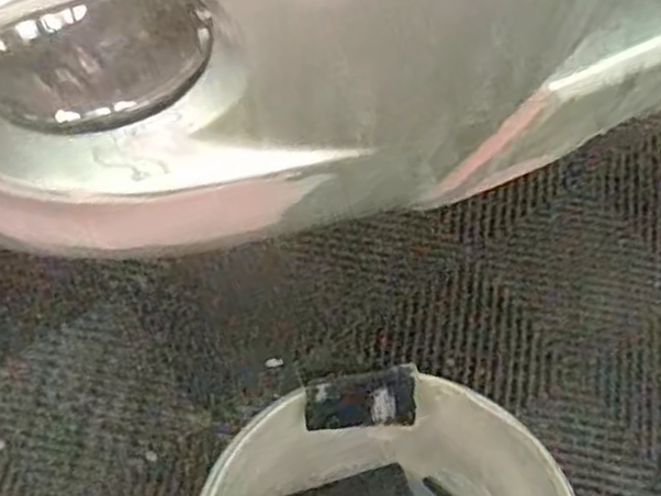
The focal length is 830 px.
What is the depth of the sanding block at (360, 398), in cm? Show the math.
Endpoints: (303, 401), (416, 396)
True span: about 9.2 cm
Span in pixels = sqrt((416 - 303)^2 + (401 - 396)^2) = 113 px
Distance = focal length * true span / span in pixels = 830 * 9.2 / 113 = 67.6 cm
